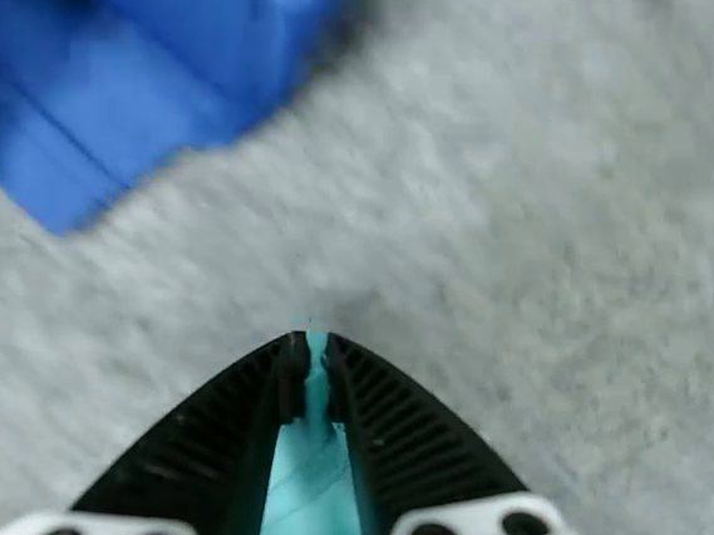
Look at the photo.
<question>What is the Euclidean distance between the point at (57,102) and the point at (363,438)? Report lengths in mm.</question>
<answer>88 millimetres</answer>
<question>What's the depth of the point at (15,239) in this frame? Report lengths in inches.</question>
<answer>5.0 inches</answer>
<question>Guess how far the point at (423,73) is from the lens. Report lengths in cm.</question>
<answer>12.3 centimetres</answer>
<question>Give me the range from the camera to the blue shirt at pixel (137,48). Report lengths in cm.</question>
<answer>11.0 centimetres</answer>
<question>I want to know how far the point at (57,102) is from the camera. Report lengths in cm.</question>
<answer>11.2 centimetres</answer>
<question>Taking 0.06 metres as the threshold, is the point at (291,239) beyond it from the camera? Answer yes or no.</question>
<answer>yes</answer>
